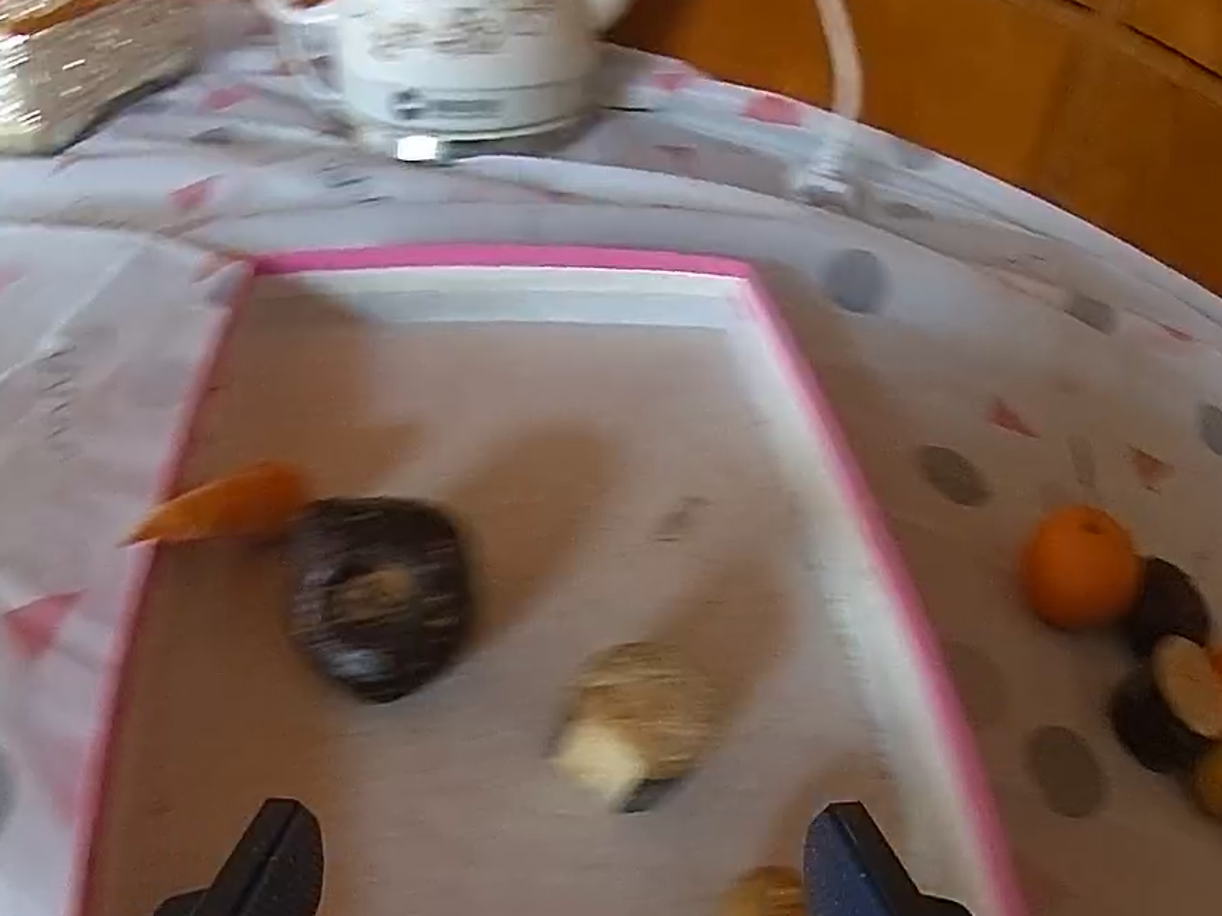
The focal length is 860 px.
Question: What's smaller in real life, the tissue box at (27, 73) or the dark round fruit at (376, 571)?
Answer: dark round fruit

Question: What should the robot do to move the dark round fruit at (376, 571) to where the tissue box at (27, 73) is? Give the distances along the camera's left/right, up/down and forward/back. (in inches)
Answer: 11.1 to the left, 12.2 up, 7.2 forward

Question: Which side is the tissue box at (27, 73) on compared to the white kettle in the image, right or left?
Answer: left

